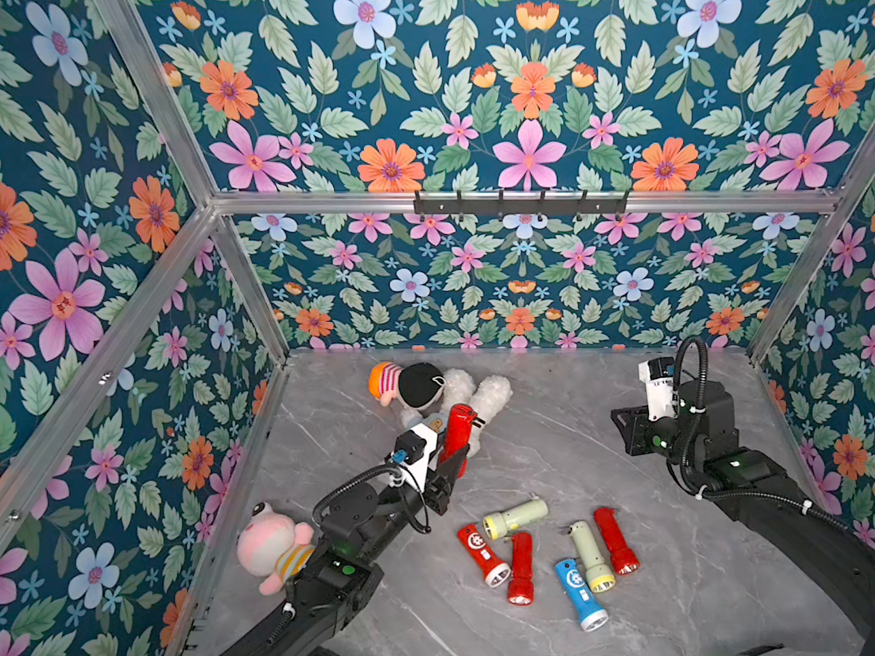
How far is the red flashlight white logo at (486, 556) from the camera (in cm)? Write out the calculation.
Edges: (467, 526), (504, 586)
Actual span ≈ 12.1 cm
Apparent span = √((504 - 467)² + (586 - 526)²) = 70 px
Focal length ≈ 500 px
Depth = focal length · actual span / apparent span = 500 · 12.1 / 70 = 86.4 cm
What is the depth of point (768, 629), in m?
0.836
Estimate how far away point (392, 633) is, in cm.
82.5
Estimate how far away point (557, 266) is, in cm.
107.7
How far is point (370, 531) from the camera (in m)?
0.634
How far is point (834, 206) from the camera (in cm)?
94.0
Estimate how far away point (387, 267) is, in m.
1.082
